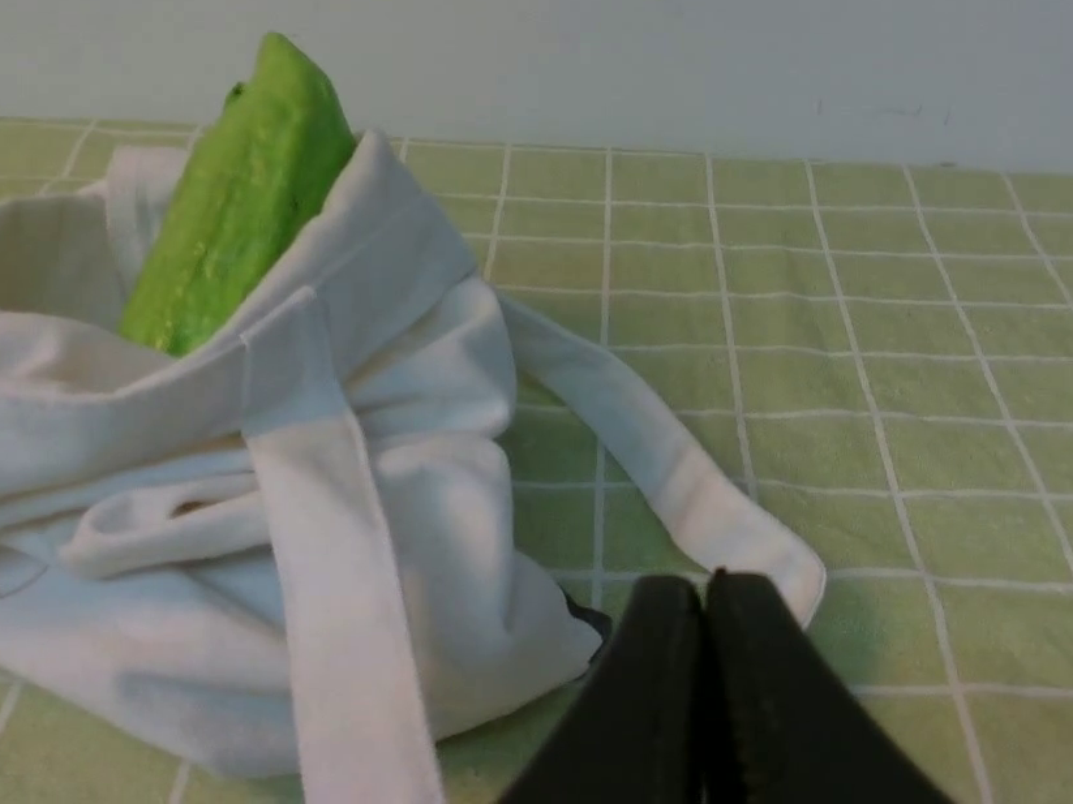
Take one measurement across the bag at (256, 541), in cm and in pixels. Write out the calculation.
True size ~ 14.7 cm
Endpoints: (96, 713), (492, 289)
Size in the image = sqrt((492 - 96)**2 + (713 - 289)**2) = 580 px
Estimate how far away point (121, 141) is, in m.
0.559
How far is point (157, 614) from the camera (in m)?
0.256
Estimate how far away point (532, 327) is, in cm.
39.6
